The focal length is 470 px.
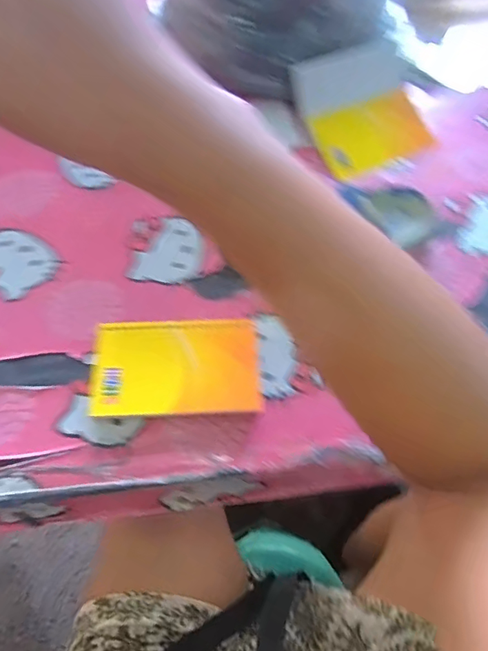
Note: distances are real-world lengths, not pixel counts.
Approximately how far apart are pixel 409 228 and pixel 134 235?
0.265 meters

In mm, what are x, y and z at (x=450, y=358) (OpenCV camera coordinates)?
(85, 13, 195)

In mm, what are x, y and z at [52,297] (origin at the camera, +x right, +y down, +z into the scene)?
(-175, -25, 434)

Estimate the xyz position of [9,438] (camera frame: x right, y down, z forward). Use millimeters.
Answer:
(-183, 88, 371)

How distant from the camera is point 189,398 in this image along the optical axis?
37.4 centimetres

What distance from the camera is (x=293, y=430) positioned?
0.377 metres

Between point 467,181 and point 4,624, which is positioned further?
point 4,624

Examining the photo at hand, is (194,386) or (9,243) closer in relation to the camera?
(194,386)

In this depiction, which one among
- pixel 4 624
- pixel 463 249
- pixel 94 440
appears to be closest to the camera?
pixel 94 440

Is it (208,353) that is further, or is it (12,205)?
(12,205)

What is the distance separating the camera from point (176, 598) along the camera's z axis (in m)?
0.463

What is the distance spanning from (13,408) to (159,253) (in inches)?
7.28

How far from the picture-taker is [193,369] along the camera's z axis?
384 millimetres

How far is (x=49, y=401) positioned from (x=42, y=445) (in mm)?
36

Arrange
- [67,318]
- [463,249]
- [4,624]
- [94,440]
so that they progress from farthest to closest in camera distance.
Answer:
[4,624], [463,249], [67,318], [94,440]

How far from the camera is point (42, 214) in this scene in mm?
479

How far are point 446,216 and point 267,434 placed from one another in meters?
0.289

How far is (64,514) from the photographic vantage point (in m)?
0.401

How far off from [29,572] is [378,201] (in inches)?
44.35

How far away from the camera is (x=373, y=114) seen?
536mm

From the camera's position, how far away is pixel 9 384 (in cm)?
39.4

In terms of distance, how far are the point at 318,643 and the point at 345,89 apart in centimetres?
58.3

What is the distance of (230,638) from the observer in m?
0.445
